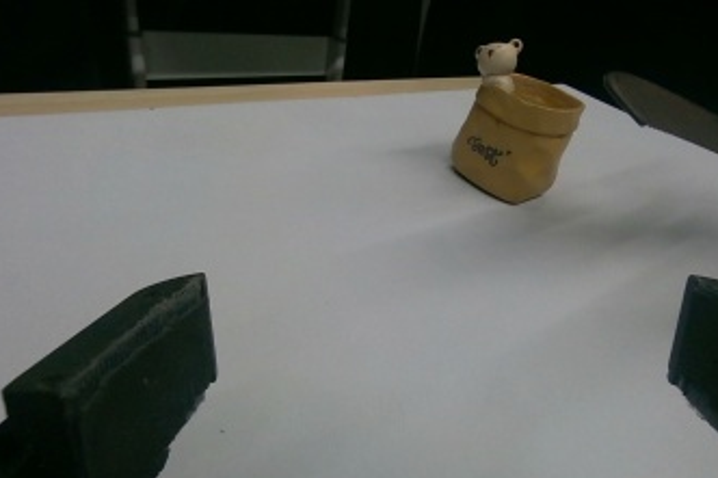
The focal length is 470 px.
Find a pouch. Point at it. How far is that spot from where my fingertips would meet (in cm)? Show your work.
Where the fingertips would meet: pixel (440, 290), depth ≈ 11.4 cm
Pouch: pixel (520, 126), depth ≈ 32.8 cm
Ahead = object depth − fingertip depth = 32.8 − 11.4 = 21.4 cm
Right of the fingertips ≈ 7.4 cm
Down from the fingertips ≈ -10.1 cm
Total distance = √(ahead² + right² + down²) = √(21.4² + 7.4² + (-10.1)²) = 24.8 cm
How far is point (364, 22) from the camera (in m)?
1.901
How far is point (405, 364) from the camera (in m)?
0.218
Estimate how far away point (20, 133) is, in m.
0.304
